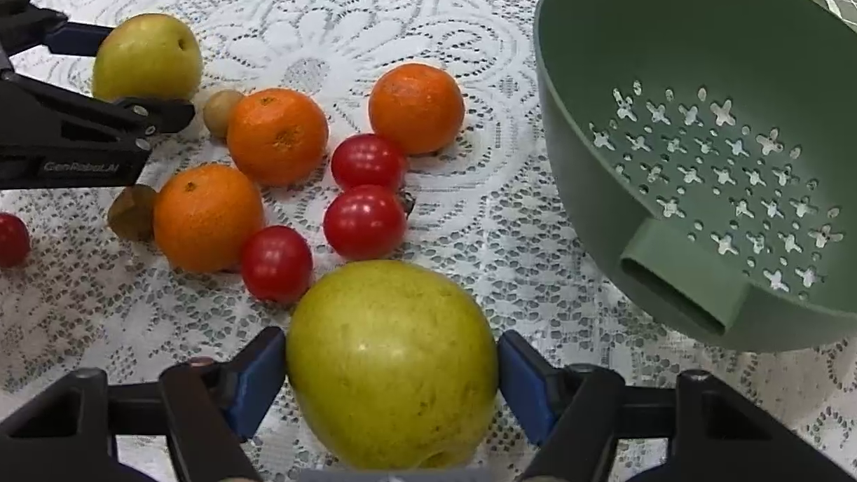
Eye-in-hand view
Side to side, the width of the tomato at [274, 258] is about 28 millimetres.
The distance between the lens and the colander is 229 millimetres.
